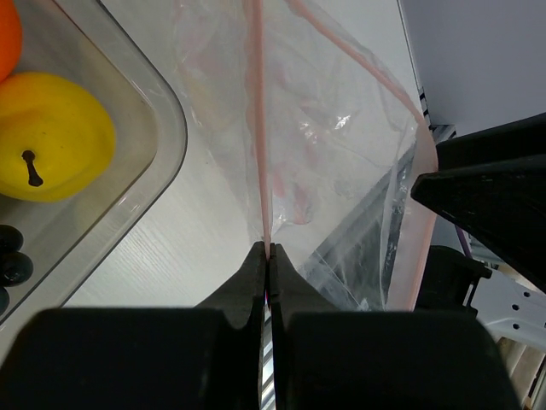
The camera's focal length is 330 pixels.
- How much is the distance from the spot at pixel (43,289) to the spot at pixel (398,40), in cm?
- 49.8 cm
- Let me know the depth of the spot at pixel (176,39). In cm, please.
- 27.4 cm
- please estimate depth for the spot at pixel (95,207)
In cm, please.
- 25.2 cm
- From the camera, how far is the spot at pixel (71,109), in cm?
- 18.0 cm
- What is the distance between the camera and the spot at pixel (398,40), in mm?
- 461 mm
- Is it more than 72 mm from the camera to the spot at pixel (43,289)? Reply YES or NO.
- YES
